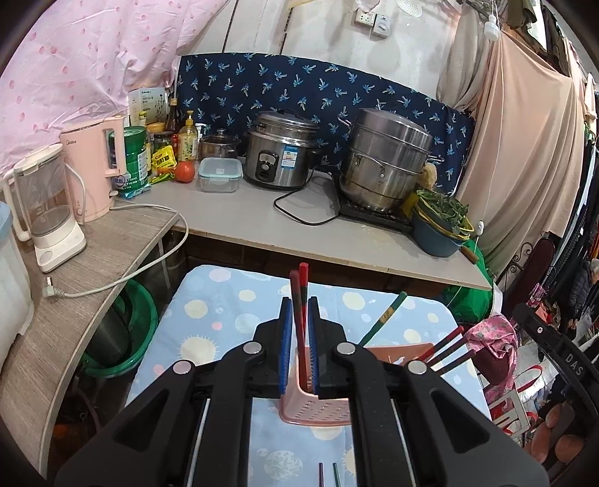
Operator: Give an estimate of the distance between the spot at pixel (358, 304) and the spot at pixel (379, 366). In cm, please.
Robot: around 44.6 cm
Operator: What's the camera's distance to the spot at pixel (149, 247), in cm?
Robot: around 40.3 cm
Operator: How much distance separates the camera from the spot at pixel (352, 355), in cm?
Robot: around 7.4 cm
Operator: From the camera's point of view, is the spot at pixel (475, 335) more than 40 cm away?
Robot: yes
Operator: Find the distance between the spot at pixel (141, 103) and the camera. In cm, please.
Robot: around 62.9 cm
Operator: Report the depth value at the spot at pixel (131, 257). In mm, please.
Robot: around 360 mm
